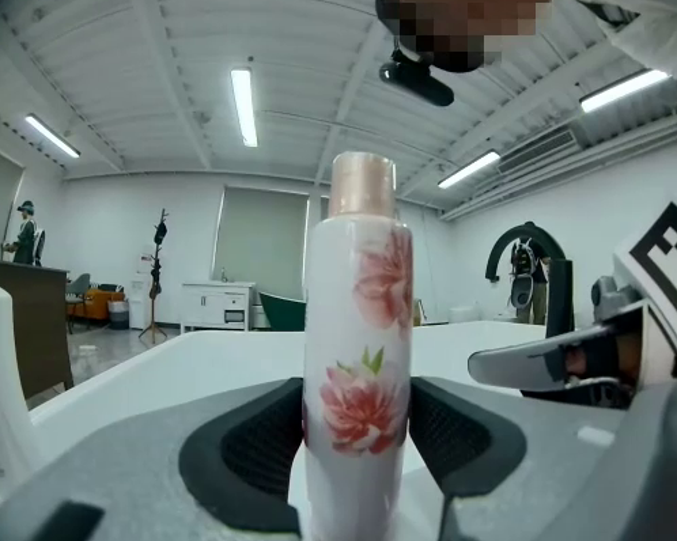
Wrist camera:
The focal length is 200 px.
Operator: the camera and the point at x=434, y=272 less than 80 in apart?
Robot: nope
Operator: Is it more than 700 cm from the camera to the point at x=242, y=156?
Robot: nope
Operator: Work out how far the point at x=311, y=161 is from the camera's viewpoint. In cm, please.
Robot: 333.1 cm
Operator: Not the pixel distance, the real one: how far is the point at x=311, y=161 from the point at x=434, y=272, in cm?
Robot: 335.3 cm
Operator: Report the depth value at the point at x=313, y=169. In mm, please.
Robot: 3574 mm
